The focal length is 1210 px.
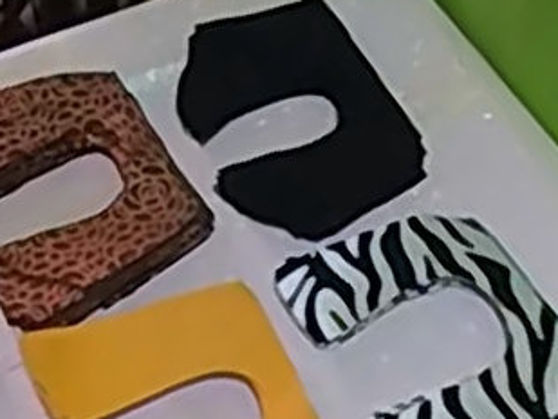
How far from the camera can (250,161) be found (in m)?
0.738

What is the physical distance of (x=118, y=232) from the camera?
2.259ft

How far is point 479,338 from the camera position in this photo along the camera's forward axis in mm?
666

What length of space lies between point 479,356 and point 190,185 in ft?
0.640

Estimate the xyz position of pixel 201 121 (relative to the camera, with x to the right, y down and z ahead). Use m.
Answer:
(-0.049, -0.055, 0.759)

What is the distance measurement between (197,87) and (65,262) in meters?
0.156

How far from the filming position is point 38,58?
776 millimetres

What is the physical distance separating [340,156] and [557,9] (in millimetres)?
152

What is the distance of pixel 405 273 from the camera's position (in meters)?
0.688

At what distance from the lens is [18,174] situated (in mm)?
718

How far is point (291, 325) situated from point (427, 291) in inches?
3.14

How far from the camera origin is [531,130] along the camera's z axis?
0.805 meters

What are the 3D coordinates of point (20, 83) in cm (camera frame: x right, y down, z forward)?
(-16.0, -7.8, 73.9)

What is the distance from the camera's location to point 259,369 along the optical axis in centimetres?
64.6

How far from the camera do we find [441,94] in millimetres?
788

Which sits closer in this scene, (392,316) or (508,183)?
(392,316)

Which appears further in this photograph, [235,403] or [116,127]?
[116,127]

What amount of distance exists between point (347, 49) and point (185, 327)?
22.3cm

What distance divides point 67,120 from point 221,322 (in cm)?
16.6

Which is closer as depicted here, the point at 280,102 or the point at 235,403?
the point at 235,403

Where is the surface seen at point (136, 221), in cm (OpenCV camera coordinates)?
(-8.2, 0.7, 69.3)
